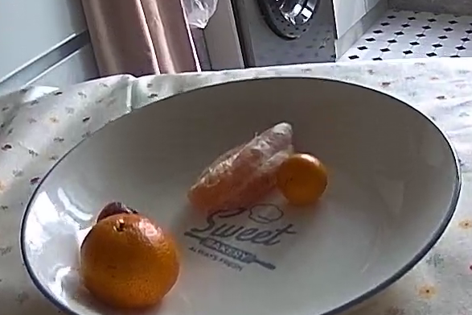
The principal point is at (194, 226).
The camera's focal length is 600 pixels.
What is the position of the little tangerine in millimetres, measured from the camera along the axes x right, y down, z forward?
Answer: (49, -9, 292)
